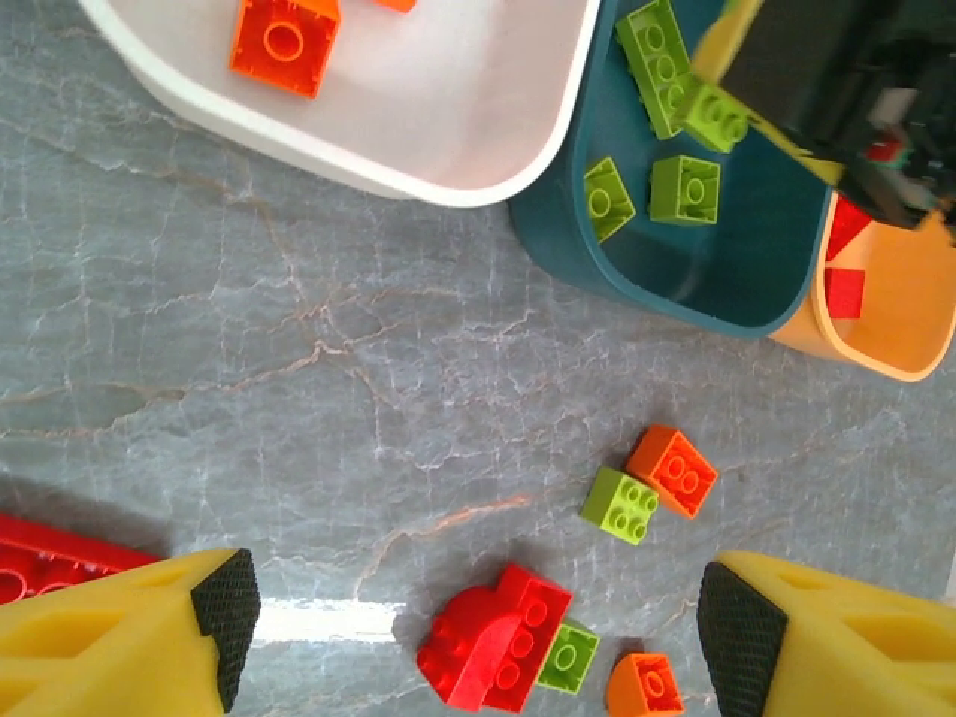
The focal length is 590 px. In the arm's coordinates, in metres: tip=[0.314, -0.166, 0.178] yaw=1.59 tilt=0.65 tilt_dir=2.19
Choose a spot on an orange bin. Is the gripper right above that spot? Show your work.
Orange bin: at (896, 321)
Where the gripper would land: (260, 414)
Gap right in the picture: about 0.411 m
Gap up in the picture: about 0.024 m
Picture right, in the arm's axes = (cos(yaw), sin(yaw)) = (cos(1.59), sin(1.59)) = (-0.019, 1.000)
Picture up, in the arm's axes = (-sin(yaw), cos(yaw)) = (-1.000, -0.019)
Move = gap right * picture right + gap up * picture up = 0.411 * (-0.019, 1.000) + 0.024 * (-1.000, -0.019) = (-0.032, 0.411) m
Target = tip + move = (0.314, -0.166) + (-0.032, 0.411) = (0.282, 0.245) m
Distance to move = sqrt((-0.032)^2 + 0.411^2) = 0.412 m
Lined up (within 0.02 m)? 0.412 >= 0.02, so no
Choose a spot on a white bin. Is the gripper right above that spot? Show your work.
White bin: at (450, 120)
Where the gripper would land: (260, 414)
Gap right in the picture: about 0.083 m
Gap up in the picture: about 0.122 m
Picture right, in the arm's axes = (cos(yaw), sin(yaw)) = (cos(1.59), sin(1.59)) = (-0.019, 1.000)
Picture up, in the arm's axes = (-sin(yaw), cos(yaw)) = (-1.000, -0.019)
Move = gap right * picture right + gap up * picture up = 0.083 * (-0.019, 1.000) + 0.122 * (-1.000, -0.019) = (-0.124, 0.081) m
Target = tip + move = (0.314, -0.166) + (-0.124, 0.081) = (0.190, -0.085) m
Distance to move = sqrt((-0.124)^2 + 0.081^2) = 0.148 m
Lined up (within 0.02 m)? 0.148 >= 0.02, so no
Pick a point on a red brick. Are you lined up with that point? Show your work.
Red brick: at (846, 292)
Where the gripper would land: (260, 414)
Gap right in the picture: about 0.351 m
Gap up in the picture: about 0.045 m
Picture right, in the arm's axes = (cos(yaw), sin(yaw)) = (cos(1.59), sin(1.59)) = (-0.019, 1.000)
Picture up, in the arm's axes = (-sin(yaw), cos(yaw)) = (-1.000, -0.019)
Move = gap right * picture right + gap up * picture up = 0.351 * (-0.019, 1.000) + 0.045 * (-1.000, -0.019) = (-0.052, 0.350) m
Target = tip + move = (0.314, -0.166) + (-0.052, 0.350) = (0.262, 0.184) m
Distance to move = sqrt((-0.052)^2 + 0.350^2) = 0.354 m
Lined up (within 0.02 m)? 0.354 >= 0.02, so no
